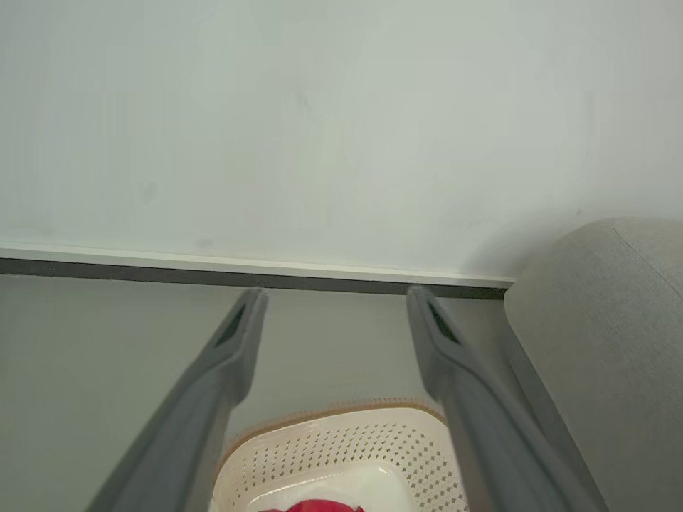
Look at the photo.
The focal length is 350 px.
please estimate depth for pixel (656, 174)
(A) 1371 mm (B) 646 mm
(B)
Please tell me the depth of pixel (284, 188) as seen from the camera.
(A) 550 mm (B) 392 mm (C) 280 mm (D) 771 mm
(A)
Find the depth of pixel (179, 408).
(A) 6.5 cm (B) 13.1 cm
(A)
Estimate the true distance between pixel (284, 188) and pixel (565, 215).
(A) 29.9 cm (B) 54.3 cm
(B)
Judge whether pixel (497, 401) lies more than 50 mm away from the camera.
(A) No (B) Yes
(B)
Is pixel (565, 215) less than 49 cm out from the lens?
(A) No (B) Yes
(A)
